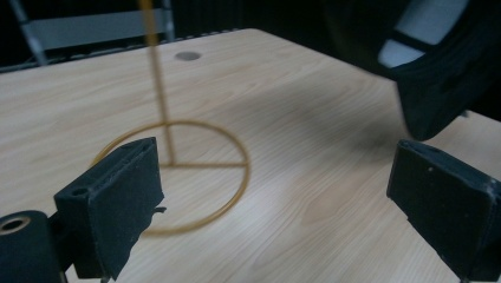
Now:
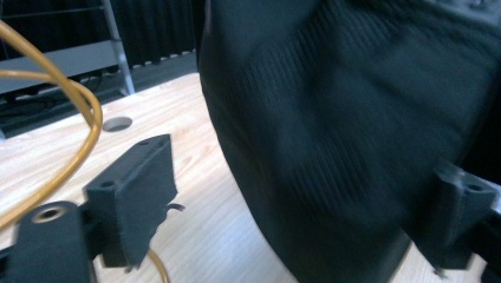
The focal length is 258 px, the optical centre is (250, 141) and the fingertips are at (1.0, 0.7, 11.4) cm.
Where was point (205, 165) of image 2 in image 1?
[267, 90]
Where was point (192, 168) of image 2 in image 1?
[256, 90]
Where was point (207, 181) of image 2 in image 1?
[270, 99]
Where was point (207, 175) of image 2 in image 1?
[270, 96]
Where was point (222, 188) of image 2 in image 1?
[284, 105]
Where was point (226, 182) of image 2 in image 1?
[287, 102]
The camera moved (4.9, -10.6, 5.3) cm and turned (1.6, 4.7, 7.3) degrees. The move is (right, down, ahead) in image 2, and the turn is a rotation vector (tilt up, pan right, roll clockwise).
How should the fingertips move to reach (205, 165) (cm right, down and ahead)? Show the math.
In image 1: (267, 90)
Lens distortion: small
With the camera's turn undone = (267, 90) rotated by (-1.6, -4.7, -7.3) degrees = (240, 97)
Parallax in y = 97 - 165 = -68 px
Pixels from centre = 97 - 141 = -44 px
Depth = (focal length × move down - pixels from centre × move ahead) / parallax = (258 × (-10.6) - (-44) × 5.3) / (-68) = (-2734.8 - (-233.2)) / (-68) = -2501.6 / (-68) = 36.8 cm
Right of the camera = (x - centre x) × depth / focal length = (205 - 250) × 36.8 / 258 = -6.4 cm
Down from the camera = (y - centre y) × depth / focal length = (165 - 141) × 36.8 / 258 = 3.4 cm
Offset = (right, down, depth) - fingertips = (-6.4, 3.4, 36.8) - (1.0, 0.7, 11.4) = (-7.4, 2.7, 25.4) cm
Would closing now pinch that exact spot? no
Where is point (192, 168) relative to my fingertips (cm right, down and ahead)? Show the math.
In image 1: (256, 90)
Lens distortion: small
With the camera's turn undone = (256, 90) rotated by (-1.6, -4.7, -7.3) degrees = (229, 98)
Parallax in y = 98 - 168 = -70 px
Pixels from centre = 98 - 141 = -43 px
Depth = (focal length × move down - pixels from centre × move ahead) / parallax = (258 × (-10.6) - (-43) × 5.3) / (-70) = (-2734.8 - (-227.9)) / (-70) = -2506.9 / (-70) = 35.8 cm
Right of the camera ≈ -8.1 cm
Down from the camera ≈ 3.6 cm
Offset = (right, down, depth) - fingertips = (-8.1, 3.6, 35.8) - (1.0, 0.7, 11.4) = (-9.1, 2.9, 24.4) cm
Would closing now pinch that exact spot? no
